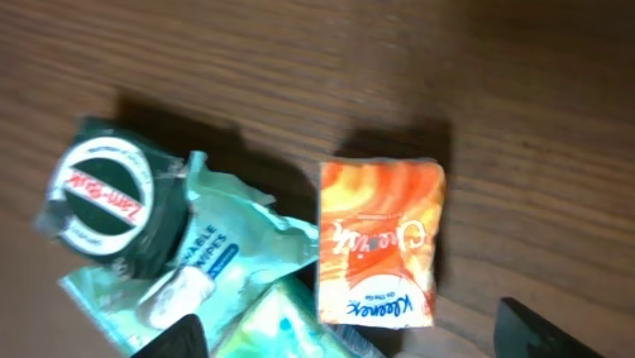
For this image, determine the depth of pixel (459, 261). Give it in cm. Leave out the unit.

19.3

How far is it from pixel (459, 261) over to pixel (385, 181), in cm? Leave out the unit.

6.1

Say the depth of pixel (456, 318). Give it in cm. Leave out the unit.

19.6

